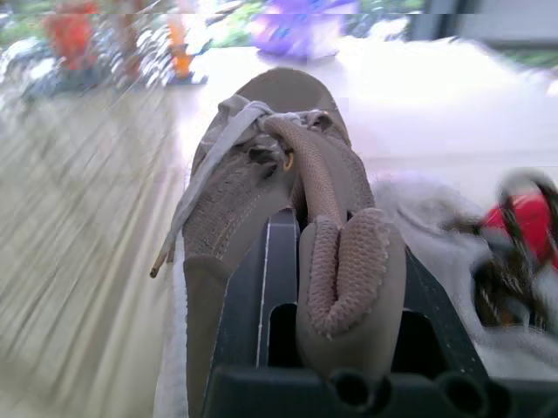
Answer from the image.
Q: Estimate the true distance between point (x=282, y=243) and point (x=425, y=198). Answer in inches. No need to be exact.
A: approx. 6 in
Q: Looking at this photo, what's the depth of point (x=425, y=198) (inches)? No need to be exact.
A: approx. 7 in
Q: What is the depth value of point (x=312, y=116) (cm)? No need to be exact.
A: approx. 14 cm
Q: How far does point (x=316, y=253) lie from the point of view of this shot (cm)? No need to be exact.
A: approx. 6 cm
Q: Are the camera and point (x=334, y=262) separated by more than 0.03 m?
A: yes
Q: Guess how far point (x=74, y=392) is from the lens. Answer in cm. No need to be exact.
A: approx. 13 cm
